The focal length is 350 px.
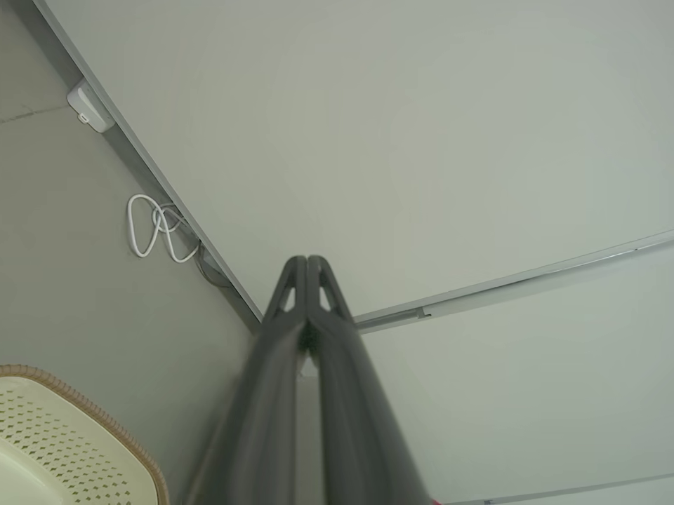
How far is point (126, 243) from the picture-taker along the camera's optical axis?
676 mm

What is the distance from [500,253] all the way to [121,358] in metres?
0.818

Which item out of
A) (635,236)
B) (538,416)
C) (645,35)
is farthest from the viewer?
(538,416)

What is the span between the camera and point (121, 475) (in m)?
0.412

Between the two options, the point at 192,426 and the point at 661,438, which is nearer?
the point at 192,426

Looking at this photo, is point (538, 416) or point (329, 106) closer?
point (329, 106)

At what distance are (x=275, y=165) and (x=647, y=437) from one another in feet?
4.958

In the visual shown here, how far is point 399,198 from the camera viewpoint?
74.7cm

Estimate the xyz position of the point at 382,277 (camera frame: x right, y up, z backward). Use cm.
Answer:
(11.3, -6.1, -86.8)

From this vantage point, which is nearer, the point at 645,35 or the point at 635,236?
the point at 645,35

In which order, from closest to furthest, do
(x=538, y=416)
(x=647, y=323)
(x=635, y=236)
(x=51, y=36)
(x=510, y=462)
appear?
(x=51, y=36) → (x=635, y=236) → (x=647, y=323) → (x=538, y=416) → (x=510, y=462)

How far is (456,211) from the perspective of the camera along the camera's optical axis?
76.0 centimetres

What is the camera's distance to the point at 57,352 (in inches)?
19.23

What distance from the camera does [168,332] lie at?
2.344 feet

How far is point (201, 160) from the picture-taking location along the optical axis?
27.95 inches

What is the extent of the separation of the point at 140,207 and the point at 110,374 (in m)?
0.362

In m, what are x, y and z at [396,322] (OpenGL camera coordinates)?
(0.161, -0.190, -0.952)

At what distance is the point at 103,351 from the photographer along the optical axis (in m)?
0.559

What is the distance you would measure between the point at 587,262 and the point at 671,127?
1.046 ft

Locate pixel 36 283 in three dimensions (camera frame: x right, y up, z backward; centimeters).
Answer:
(-45.8, -4.7, -48.6)

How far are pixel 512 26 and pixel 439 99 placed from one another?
0.157 meters

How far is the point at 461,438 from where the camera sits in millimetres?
1235

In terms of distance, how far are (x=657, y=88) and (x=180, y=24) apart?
2.811ft
